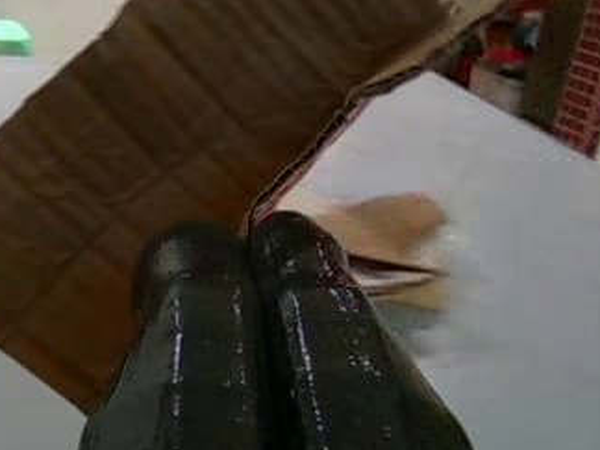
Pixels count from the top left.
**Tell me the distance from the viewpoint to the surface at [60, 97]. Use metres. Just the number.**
0.132

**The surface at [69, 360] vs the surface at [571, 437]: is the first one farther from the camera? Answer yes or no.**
no

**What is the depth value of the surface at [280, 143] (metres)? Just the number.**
0.144

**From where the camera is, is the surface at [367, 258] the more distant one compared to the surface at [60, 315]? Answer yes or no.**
yes

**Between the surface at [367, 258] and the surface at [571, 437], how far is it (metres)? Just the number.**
0.122

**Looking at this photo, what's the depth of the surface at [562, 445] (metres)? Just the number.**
0.332

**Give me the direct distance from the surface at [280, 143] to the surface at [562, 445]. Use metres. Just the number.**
0.242

